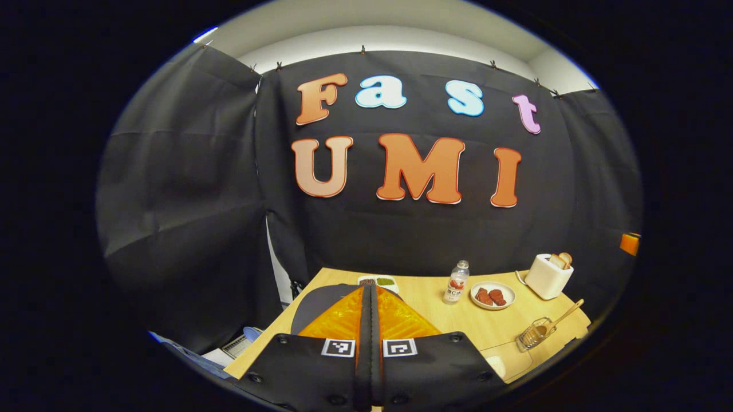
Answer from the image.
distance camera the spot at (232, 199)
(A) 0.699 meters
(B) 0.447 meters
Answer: A
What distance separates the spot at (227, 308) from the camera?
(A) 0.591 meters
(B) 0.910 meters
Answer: A
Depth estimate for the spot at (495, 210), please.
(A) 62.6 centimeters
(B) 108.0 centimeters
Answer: A
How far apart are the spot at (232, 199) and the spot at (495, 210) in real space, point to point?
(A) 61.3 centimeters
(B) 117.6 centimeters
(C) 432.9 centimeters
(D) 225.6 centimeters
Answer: B
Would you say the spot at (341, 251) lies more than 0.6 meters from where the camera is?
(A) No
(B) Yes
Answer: B
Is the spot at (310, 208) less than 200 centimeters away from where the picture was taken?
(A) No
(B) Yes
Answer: B
